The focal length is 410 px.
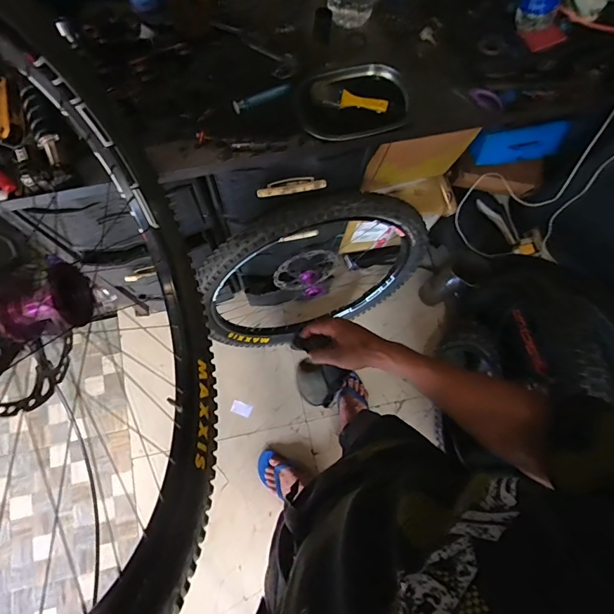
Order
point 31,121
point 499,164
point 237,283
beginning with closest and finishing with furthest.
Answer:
point 31,121 < point 499,164 < point 237,283

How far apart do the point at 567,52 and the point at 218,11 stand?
0.676 m

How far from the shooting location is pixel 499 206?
130.6cm

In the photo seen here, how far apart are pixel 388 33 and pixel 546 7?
279mm

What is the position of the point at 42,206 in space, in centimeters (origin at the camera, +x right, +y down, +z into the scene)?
(-47.1, -18.0, 68.9)

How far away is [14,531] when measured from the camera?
1.285 m

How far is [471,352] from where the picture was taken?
133.0 centimetres

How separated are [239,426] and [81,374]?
1.922 ft

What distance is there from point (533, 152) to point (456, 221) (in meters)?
0.266

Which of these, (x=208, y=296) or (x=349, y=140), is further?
(x=208, y=296)

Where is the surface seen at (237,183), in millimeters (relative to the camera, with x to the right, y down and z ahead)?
(-142, -253, 808)

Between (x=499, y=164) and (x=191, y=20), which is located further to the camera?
(x=499, y=164)

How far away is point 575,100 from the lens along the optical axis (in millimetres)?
870

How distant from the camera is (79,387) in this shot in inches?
55.14

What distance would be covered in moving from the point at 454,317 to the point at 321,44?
0.991 meters

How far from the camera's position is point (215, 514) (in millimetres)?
1372

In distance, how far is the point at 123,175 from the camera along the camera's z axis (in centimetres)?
60.1

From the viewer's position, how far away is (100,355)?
142.8cm

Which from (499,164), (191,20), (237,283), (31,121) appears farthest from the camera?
(237,283)

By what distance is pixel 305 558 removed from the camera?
0.409 metres

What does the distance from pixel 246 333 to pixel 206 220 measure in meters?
0.504

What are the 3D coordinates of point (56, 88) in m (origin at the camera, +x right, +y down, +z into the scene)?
(-0.313, -0.274, 0.477)

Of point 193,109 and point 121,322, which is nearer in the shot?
point 193,109
